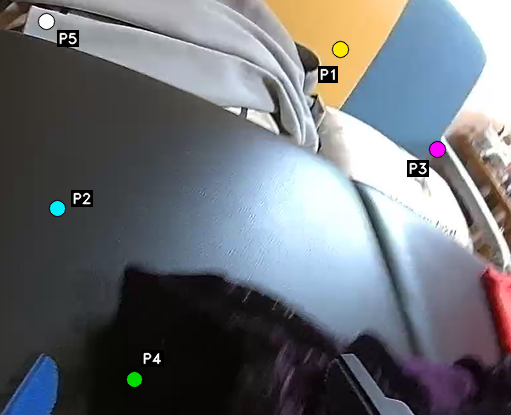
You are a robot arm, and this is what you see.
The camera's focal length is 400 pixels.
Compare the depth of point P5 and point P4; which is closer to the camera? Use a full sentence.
When point P5 and point P4 are compared by distance to the camera, the closer is point P4.
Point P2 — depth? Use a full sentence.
Seen from the camera, point P2 lies at a depth of 7.9 in.
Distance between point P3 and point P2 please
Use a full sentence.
The estimated distance from point P2 to point P3 is 47.4 in.
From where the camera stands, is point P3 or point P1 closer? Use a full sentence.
Depth-wise, of point P3 and point P1, the nearer is point P1.
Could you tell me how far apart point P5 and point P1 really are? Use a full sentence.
The straight-line distance between point P5 and point P1 is 26.4 in.
